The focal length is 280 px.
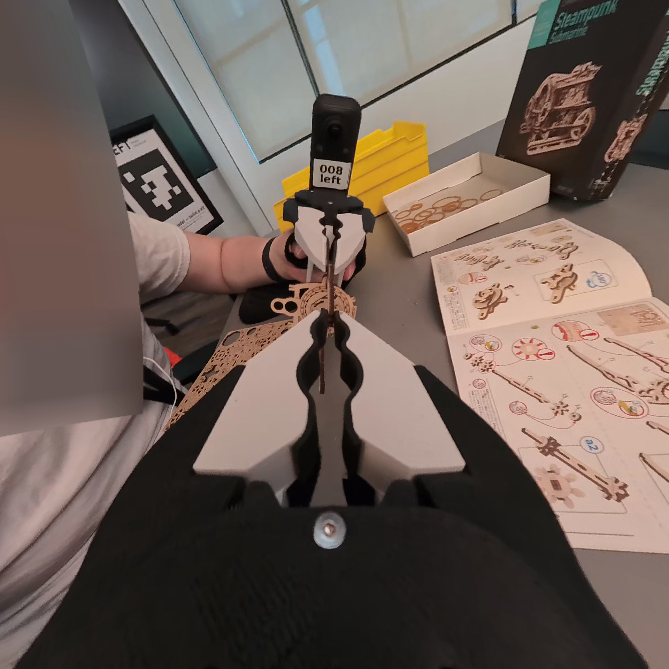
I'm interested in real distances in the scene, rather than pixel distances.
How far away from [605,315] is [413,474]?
235 mm

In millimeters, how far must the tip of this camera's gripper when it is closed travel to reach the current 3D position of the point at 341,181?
218

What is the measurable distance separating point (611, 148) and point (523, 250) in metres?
0.118

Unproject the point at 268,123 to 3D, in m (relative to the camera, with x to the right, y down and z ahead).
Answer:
(-0.577, -1.858, 2.468)

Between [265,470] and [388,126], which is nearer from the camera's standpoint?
[265,470]

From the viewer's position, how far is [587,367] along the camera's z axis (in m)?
0.187

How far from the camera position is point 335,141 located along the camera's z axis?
27.3cm

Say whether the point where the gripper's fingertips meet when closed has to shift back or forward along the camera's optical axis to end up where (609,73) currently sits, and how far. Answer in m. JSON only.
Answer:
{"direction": "forward", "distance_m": 0.105}

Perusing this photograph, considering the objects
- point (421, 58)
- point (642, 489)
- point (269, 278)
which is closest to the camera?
point (642, 489)

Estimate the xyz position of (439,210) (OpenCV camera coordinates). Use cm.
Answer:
(16.6, -19.6, 44.2)

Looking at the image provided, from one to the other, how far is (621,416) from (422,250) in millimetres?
267

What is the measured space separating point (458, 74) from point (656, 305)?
303.7cm

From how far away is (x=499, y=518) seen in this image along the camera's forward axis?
0.055m

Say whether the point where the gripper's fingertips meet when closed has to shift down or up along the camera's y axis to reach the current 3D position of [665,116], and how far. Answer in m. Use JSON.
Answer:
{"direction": "up", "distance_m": 0.274}

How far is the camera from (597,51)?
0.877 ft

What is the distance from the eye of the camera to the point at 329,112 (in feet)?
0.832

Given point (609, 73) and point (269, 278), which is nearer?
point (609, 73)

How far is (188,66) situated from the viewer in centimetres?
216.7

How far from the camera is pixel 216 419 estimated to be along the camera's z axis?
0.076 meters

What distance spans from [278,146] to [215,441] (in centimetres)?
308.9

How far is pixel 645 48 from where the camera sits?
228 millimetres

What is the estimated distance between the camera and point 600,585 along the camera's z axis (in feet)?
0.400

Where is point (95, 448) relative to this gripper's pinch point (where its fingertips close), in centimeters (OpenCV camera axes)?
(-24.0, 12.8, 13.0)

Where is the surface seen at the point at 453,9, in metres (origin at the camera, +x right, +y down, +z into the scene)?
(0.895, -2.440, 2.110)

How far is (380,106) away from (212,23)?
1.387 m

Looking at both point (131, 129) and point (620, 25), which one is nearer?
point (620, 25)

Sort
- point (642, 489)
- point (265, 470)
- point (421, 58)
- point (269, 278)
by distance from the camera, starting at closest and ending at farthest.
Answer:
point (265, 470) < point (642, 489) < point (269, 278) < point (421, 58)
